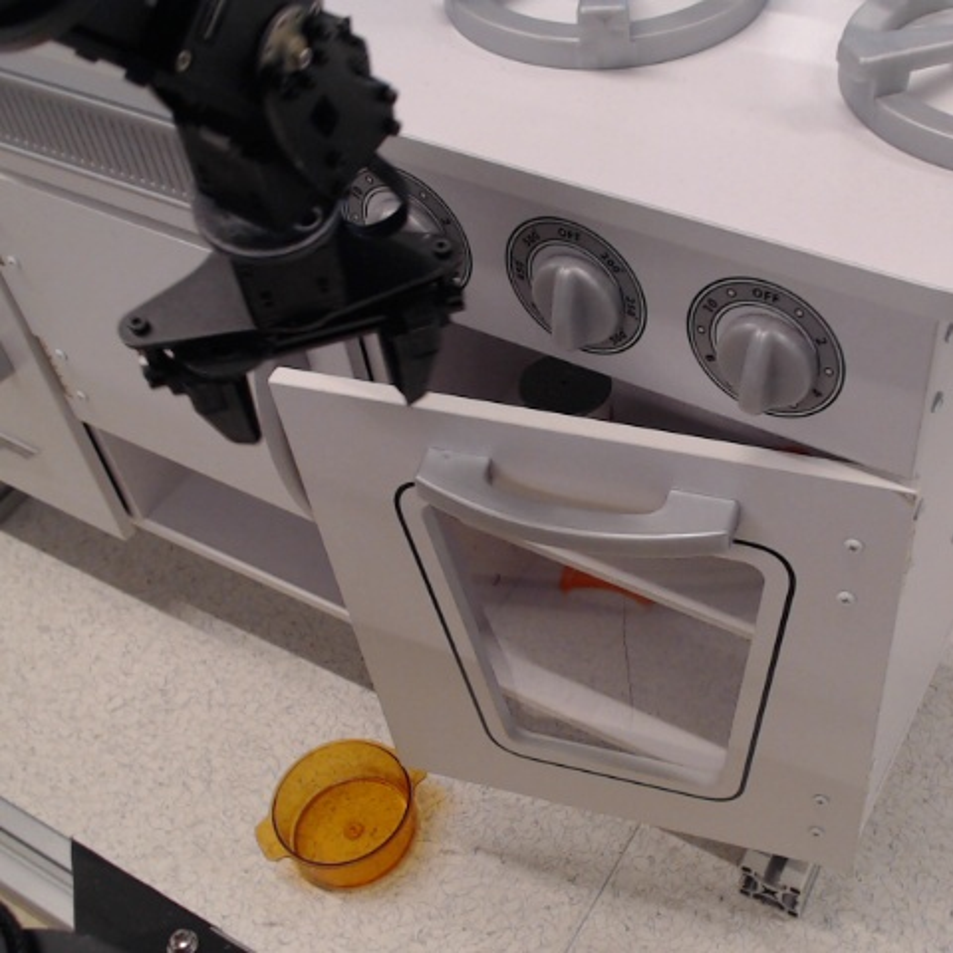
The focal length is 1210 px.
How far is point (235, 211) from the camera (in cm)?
31.7
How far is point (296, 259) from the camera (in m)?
0.322
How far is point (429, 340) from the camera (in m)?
0.391
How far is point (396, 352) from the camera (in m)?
0.390
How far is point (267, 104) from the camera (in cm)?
26.8
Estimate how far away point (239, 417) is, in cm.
39.1
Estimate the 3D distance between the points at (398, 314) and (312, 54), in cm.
12.3
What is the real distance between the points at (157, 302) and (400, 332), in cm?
7.2
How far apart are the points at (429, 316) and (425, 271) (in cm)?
1.6
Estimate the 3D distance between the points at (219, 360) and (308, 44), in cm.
13.2
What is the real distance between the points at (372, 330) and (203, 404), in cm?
5.7
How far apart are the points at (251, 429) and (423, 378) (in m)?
0.059
